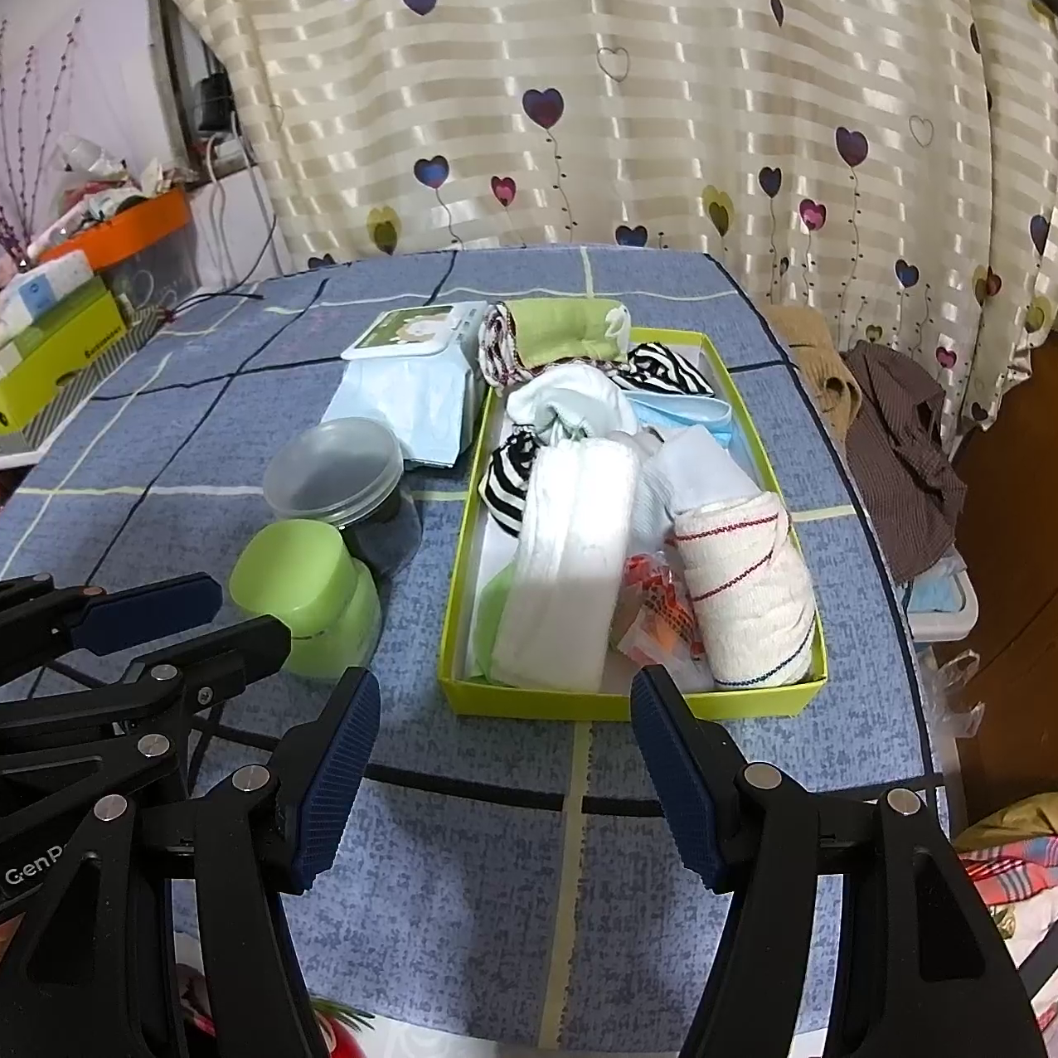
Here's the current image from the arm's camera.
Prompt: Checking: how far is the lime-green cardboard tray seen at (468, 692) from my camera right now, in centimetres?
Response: 18.8 cm from the camera.

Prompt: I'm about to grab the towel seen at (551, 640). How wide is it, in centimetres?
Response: Looks like 4.3 cm.

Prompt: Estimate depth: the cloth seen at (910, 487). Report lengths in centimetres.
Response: Approximately 55.7 cm.

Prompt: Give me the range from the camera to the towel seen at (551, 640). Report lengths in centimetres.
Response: Looks like 19.4 cm.

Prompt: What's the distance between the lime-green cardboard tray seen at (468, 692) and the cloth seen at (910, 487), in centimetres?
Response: 71.8 cm or so.

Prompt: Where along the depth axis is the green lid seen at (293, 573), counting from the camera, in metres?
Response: Around 0.188 m.

